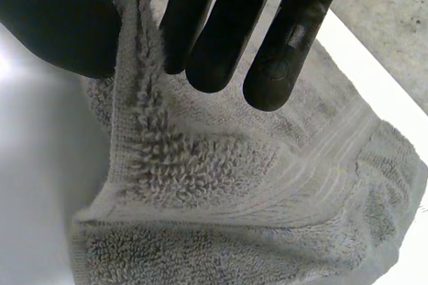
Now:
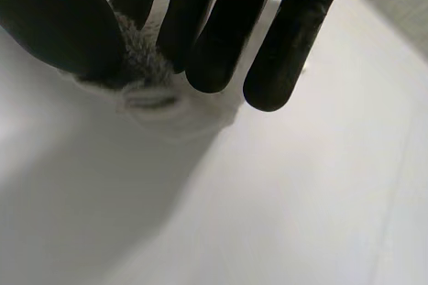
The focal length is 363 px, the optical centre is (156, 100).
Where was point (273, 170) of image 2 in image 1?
out of view
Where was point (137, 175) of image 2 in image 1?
out of view
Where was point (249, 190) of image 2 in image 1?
out of view
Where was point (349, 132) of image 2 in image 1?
out of view
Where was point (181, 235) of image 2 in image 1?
out of view
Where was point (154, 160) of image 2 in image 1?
out of view
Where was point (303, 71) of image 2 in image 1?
out of view
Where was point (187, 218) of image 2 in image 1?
out of view
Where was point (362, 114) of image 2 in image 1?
out of view
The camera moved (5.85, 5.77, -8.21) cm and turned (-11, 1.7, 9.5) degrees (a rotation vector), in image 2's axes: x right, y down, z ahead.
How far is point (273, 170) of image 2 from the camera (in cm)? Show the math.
Same point in image 1: out of view, so can't triangulate
Depth ≈ 26.8 cm
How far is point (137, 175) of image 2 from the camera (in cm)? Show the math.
Same point in image 1: out of view, so can't triangulate
Depth ≈ 21.4 cm
